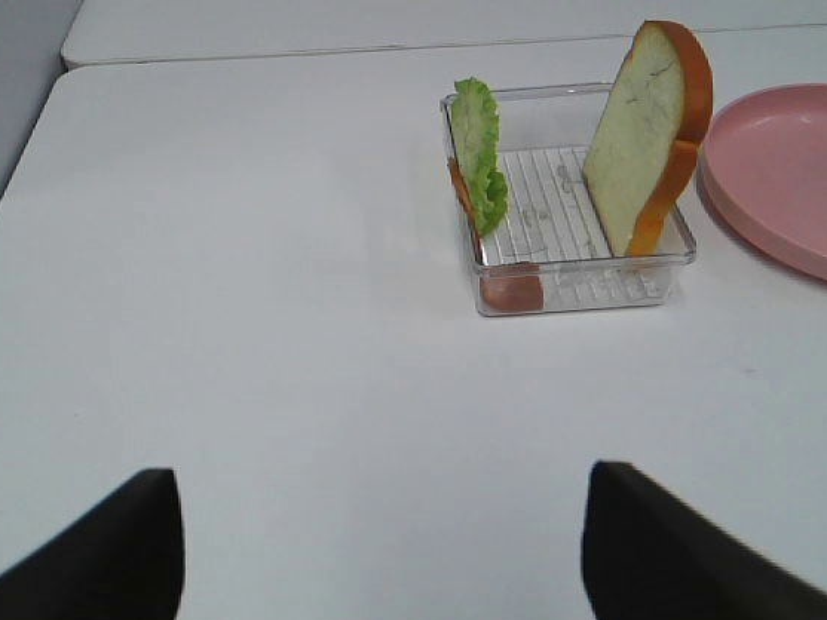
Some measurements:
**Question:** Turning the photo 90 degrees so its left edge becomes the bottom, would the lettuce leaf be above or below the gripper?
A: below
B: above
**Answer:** B

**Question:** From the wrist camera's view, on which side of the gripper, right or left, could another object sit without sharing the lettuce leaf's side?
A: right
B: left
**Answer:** B

